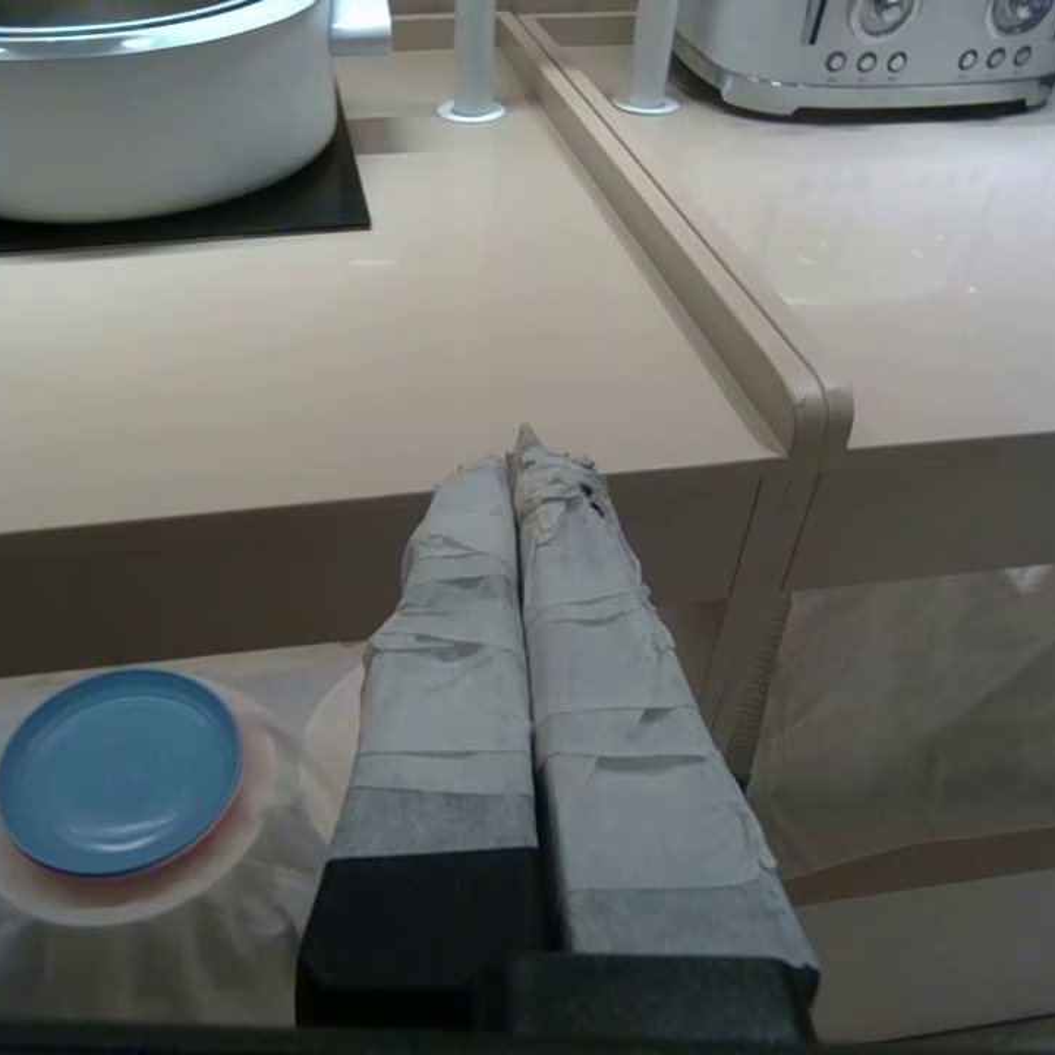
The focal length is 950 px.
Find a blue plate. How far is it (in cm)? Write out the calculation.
Location: (120, 759)
Edge pixels: (0, 813), (237, 733)
Size in pixels = sqrt((237 - 0)^2 + (813 - 733)^2) = 250 px
Physical size ≈ 19.0 cm
Depth = focal length * physical size / size in pixels = 950 * 19.0 / 250 = 72.2 cm
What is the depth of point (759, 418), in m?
0.447
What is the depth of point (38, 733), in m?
0.788
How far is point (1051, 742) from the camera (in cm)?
80.6
